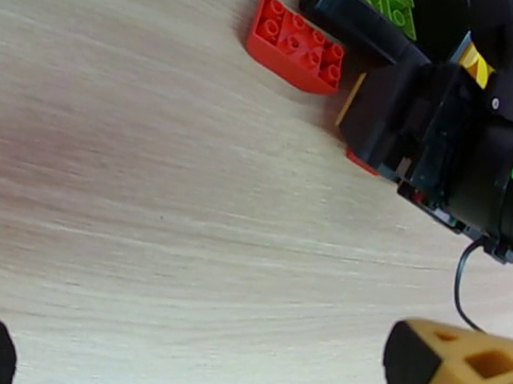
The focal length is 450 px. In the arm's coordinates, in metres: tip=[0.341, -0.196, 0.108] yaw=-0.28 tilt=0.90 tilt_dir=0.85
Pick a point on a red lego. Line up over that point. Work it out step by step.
Red lego: pixel (293, 49)
Going straight down, the gripper lands at: (84, 308)
Error right in the image ≈ 0.103 m
Error up in the image ≈ 0.136 m
Image right, in the arm's axes = (cos(yaw), sin(yaw)) = (cos(-0.28), sin(-0.28)) = (0.961, -0.276)
Image up, in the arm's axes = (-sin(yaw), cos(yaw)) = (0.276, 0.961)
Move = error right × image right + error up × image up = 0.103 × (0.961, -0.276) + 0.136 × (0.276, 0.961) = (0.137, 0.102) m
Goal = tip + move = (0.341, -0.196) + (0.137, 0.102) = (0.478, -0.094) m
Distance to move = √(0.137² + 0.102²) = 0.171 m
Lined up before the move (within 0.02 m)? 0.171 ≥ 0.02, so no
